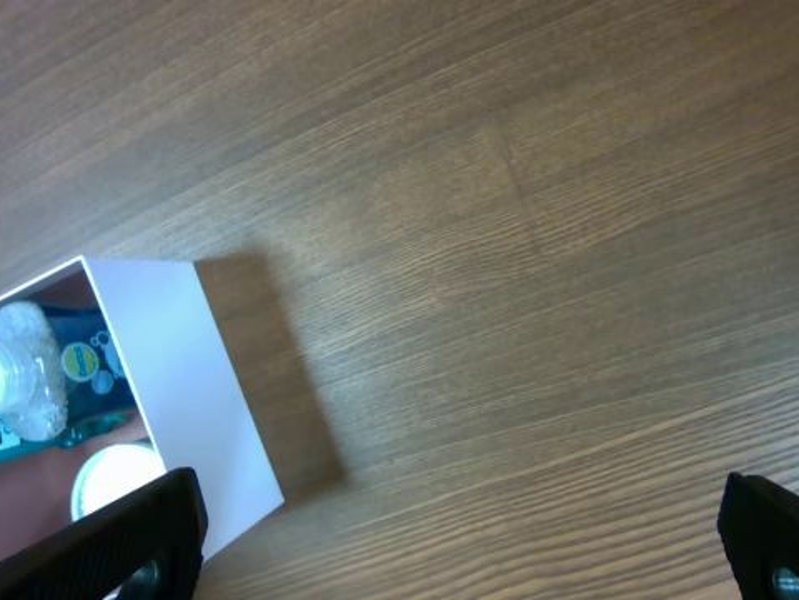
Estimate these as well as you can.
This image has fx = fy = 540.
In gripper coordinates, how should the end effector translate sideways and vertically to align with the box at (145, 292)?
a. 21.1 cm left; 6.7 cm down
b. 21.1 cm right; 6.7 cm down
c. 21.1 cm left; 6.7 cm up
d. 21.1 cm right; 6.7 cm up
a
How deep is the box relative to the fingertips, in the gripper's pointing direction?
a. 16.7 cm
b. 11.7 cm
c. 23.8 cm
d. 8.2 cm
c
